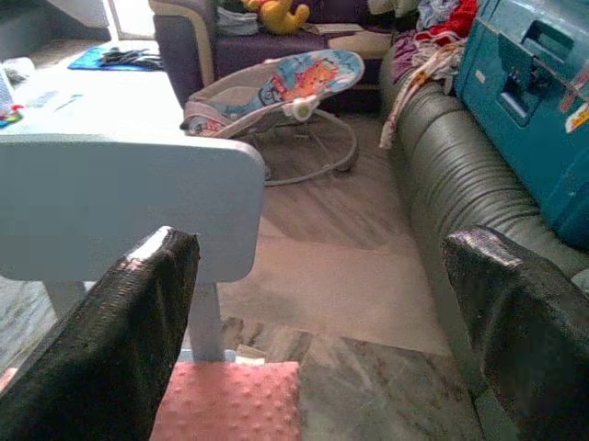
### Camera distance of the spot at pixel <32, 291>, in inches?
Roughly 38.7 in from the viewpoint.

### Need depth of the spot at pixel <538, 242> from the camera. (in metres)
Around 0.555 m.

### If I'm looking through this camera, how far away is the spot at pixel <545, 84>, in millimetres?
599 mm, roughly.

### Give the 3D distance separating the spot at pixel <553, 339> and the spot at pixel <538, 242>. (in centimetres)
Best guess: 58.7 cm.

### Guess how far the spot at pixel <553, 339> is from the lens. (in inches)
That's 2.5 in.

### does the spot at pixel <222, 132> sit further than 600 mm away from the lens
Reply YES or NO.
YES.

